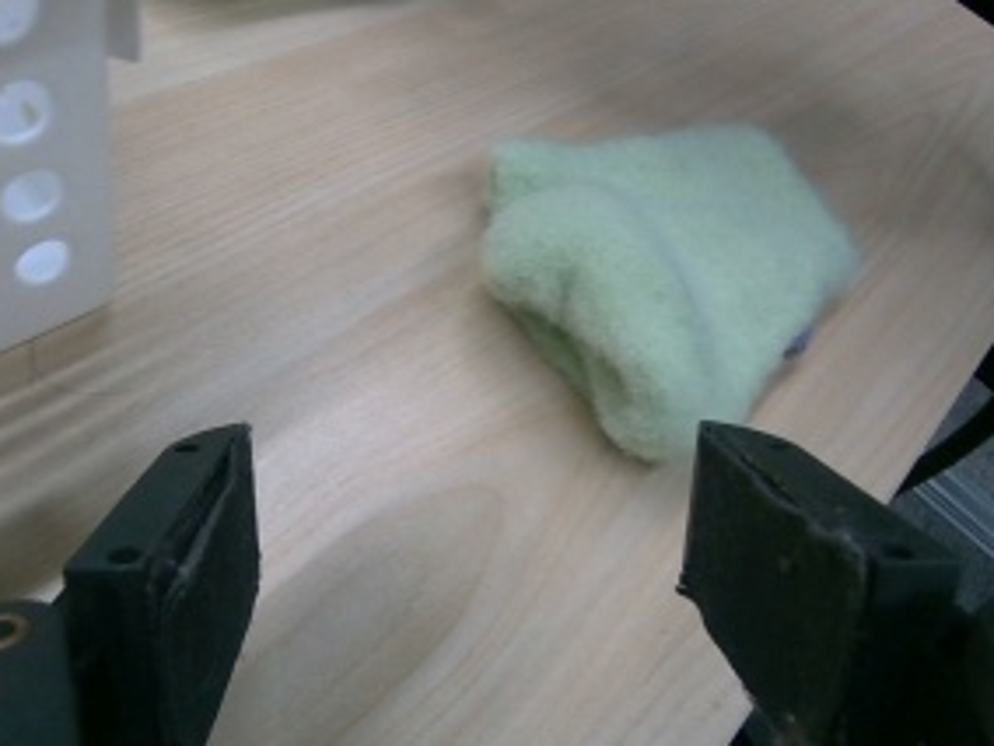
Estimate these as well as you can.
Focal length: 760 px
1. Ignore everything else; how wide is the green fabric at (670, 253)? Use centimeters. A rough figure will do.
about 7 cm
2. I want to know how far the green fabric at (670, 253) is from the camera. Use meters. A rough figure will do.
about 0.16 m
